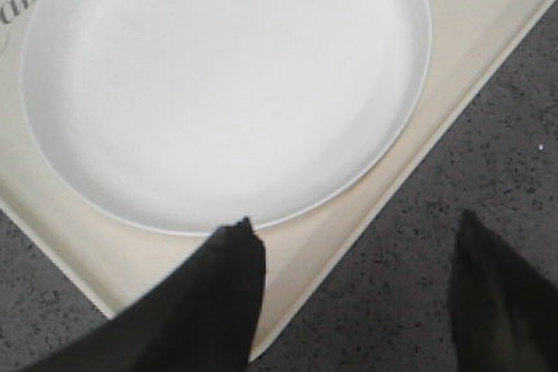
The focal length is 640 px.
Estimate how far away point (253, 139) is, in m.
0.286
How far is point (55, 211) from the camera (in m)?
0.280
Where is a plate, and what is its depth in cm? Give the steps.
Pixel: (228, 49)
Edges: (21, 80), (430, 27)
Size in pixels = √((430 - 21)² + (80 - 27)²) = 412 px
Physical size ≈ 18.4 cm
Distance = focal length × physical size / size in pixels = 640 × 18.4 / 412 = 28.6 cm
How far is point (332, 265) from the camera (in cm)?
25.4
